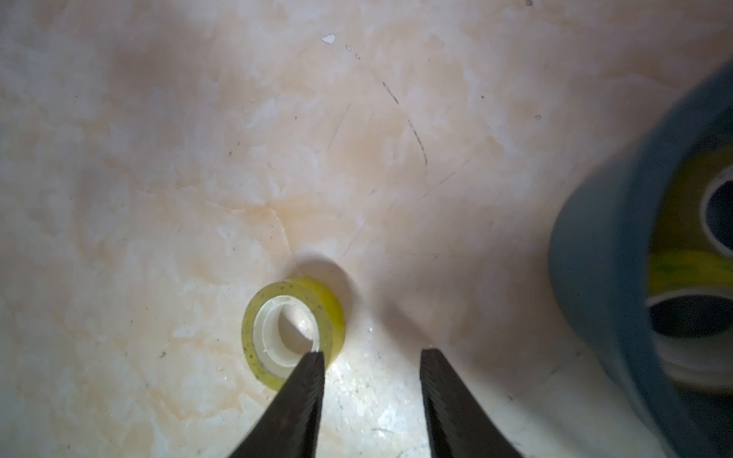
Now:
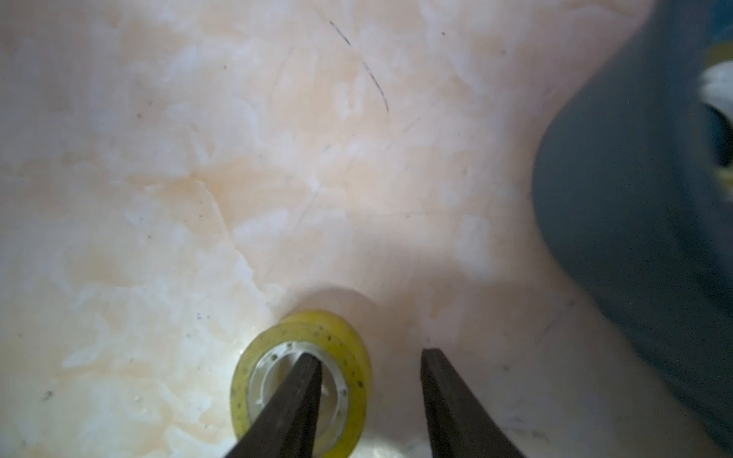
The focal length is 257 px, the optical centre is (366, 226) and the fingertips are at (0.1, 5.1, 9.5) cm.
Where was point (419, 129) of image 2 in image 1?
[453, 183]
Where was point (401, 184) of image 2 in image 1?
[433, 228]
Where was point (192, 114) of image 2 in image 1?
[269, 155]
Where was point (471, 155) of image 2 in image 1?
[498, 210]
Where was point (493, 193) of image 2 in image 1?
[514, 245]
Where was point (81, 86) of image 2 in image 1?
[191, 127]
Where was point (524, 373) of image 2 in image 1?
[528, 405]
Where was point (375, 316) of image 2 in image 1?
[402, 337]
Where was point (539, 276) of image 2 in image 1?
[550, 324]
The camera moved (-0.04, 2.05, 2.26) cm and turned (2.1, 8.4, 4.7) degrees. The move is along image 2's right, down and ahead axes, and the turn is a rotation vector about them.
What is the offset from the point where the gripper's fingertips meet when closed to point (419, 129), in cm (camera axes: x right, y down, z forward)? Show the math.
Match in image 1: (453, 183)
Lens distortion: small
Without the rotation = (453, 183) rotated by (-2.1, -8.4, -4.7) degrees = (409, 189)
Disparity in y = 189 - 129 = 60 px
Pixels from centre = 189 - 226 = -37 px
Depth = (focal length * move down - pixels from centre * move ahead) / disparity = (257 * 2.05 - (-37) * 2.26) / 60 = (526.85 - (-83.62)) / 60 = 610.47 / 60 = 10.2 cm
Right of the camera: about 2.1 cm
Down from the camera: about -3.6 cm
From the fingertips = (right, down, depth) - fingertips = (2.1, -3.6, 10.2) - (0.1, 5.1, 9.5) = (2.0, -8.7, 0.7) cm
Between the fingers? no
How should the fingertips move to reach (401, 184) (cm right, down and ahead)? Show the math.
Match in image 1: (433, 228)
Lens distortion: small
Without the rotation = (433, 228) rotated by (-2.1, -8.4, -4.7) degrees = (394, 233)
Disparity in y = 233 - 184 = 49 px
Pixels from centre = 233 - 226 = 7 px
Depth = (focal length * move down - pixels from centre * move ahead) / disparity = (257 * 2.05 - 7 * 2.26) / 49 = (526.85 - 15.82) / 49 = 511.03 / 49 = 10.4 cm
Right of the camera = (x - centre x) * depth / focal length = (401 - 366) * 10.4 / 257 = 1.4 cm
Down from the camera = (y - centre y) * depth / focal length = (184 - 226) * 10.4 / 257 = -1.7 cm
From the fingertips = (right, down, depth) - fingertips = (1.4, -1.7, 10.4) - (0.1, 5.1, 9.5) = (1.3, -6.8, 0.9) cm
Between the fingers? no
